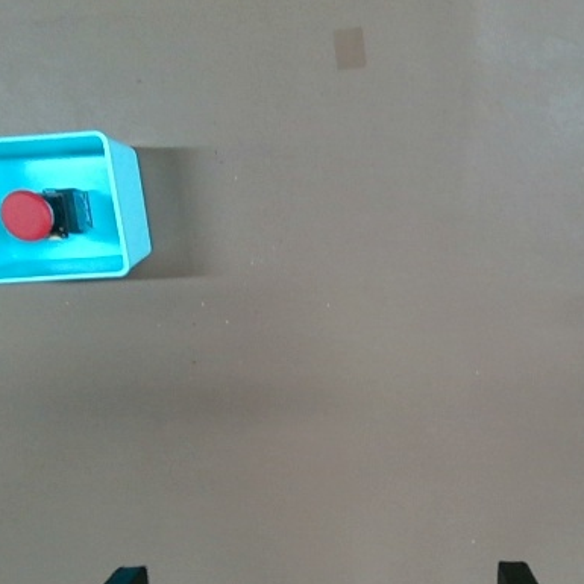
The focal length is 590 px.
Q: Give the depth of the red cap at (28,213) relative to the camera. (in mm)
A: Its depth is about 441 mm.
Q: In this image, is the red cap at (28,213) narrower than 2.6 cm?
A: no
